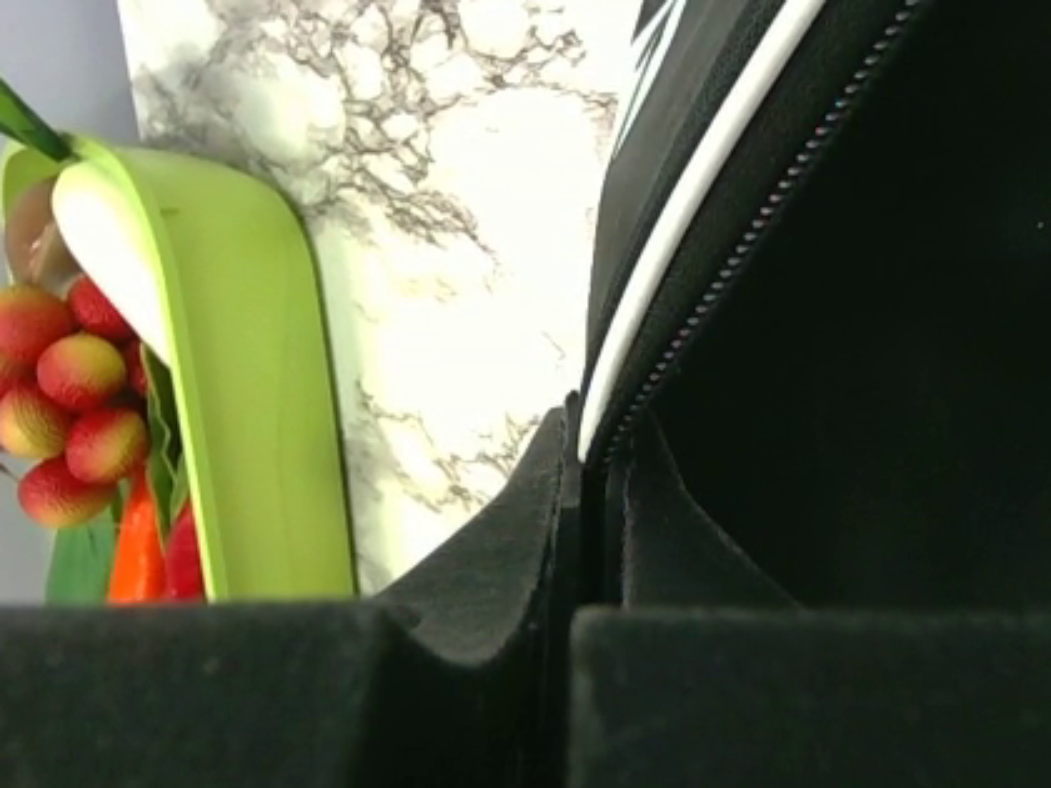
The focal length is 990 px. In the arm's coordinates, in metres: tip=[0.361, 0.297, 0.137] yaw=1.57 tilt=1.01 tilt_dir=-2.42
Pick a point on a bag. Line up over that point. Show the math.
Bag: at (1017, 278)
Where the gripper would land: (955, 330)
Error right in the picture: about 0.012 m
Error up in the picture: about 0.012 m
Picture right, in the arm's axes = (cos(yaw), sin(yaw)) = (cos(1.57), sin(1.57)) = (0.001, 1.000)
Picture up, in the arm's axes = (-sin(yaw), cos(yaw)) = (-1.000, 0.001)
Move = error right * picture right + error up * picture up = 0.012 * (0.001, 1.000) + 0.012 * (-1.000, 0.001) = (-0.012, 0.012) m
Goal = tip + move = (0.361, 0.297) + (-0.012, 0.012) = (0.349, 0.309) m
Length of the move = sqrt((-0.012)^2 + 0.012^2) = 0.017 m
Lined up before moving (within 0.02 m)? 0.017 < 0.02, so yes
